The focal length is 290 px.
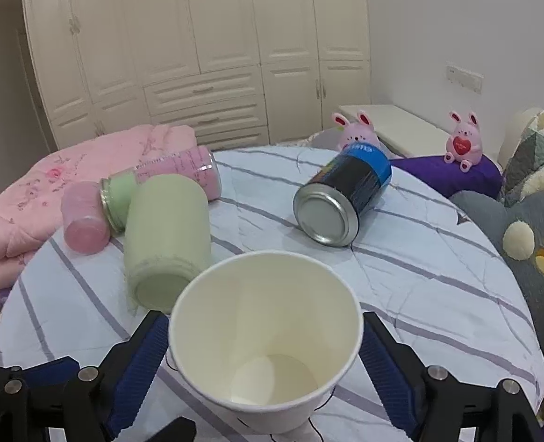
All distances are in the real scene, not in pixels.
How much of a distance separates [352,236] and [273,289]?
0.125 metres

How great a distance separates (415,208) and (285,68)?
1757 millimetres

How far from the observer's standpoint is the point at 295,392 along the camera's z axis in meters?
0.143

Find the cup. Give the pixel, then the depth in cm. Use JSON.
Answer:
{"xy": [266, 332], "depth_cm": 14.8}

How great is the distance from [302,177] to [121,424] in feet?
1.109

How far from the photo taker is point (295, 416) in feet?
0.329

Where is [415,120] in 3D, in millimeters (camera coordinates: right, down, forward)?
(774, -550, 1355)

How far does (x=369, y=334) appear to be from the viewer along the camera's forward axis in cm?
9.8

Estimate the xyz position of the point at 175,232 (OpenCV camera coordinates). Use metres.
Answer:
(-0.070, 0.008, 0.202)

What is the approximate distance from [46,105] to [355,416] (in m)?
2.341

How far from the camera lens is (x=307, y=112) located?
1.931m

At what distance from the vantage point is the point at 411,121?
1.352 m

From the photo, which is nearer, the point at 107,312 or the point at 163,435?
the point at 163,435

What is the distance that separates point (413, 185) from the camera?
1.098ft

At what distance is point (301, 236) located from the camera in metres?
0.271

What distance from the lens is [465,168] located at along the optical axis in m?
0.649

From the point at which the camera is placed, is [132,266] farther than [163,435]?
Yes

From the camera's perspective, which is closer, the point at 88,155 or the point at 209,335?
the point at 209,335
